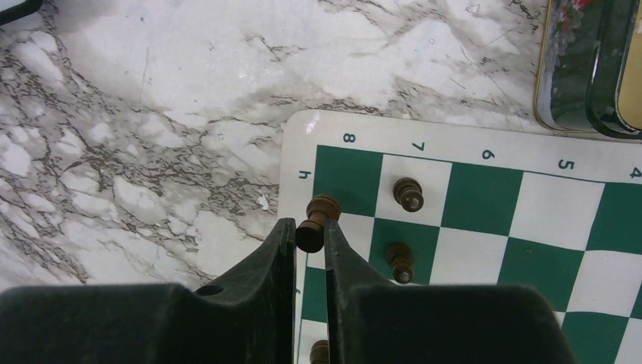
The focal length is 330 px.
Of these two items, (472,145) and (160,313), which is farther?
(472,145)

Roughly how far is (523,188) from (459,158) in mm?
38

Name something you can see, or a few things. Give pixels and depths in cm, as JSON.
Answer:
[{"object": "board", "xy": [485, 199], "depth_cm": 17.9}]

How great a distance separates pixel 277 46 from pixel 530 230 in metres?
0.171

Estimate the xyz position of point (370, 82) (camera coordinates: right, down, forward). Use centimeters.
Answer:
(2.6, -5.4, 17.6)

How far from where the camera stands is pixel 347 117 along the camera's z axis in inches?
7.09

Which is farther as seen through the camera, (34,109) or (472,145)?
(34,109)

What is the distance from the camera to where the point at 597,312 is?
18.3 centimetres

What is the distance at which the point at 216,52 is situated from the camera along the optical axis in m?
0.184

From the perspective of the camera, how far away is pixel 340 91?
0.587ft

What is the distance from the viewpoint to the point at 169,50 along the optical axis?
18.7 centimetres

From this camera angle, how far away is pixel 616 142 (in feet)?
0.538

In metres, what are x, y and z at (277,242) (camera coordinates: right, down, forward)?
(-0.015, 0.019, 0.110)

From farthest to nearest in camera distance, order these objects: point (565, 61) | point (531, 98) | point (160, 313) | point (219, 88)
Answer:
point (219, 88) → point (531, 98) → point (565, 61) → point (160, 313)

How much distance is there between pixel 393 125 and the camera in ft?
0.583

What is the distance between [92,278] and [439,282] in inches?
9.20

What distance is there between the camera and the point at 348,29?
0.172m

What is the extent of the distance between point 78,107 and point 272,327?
209mm
